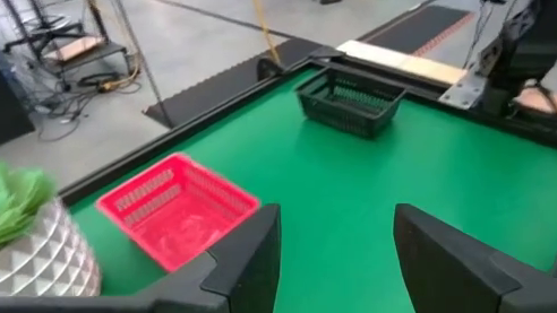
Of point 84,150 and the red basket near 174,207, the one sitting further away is point 84,150.
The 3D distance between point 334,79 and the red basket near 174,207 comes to 36.6 cm.
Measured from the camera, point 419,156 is 52.3 cm away.
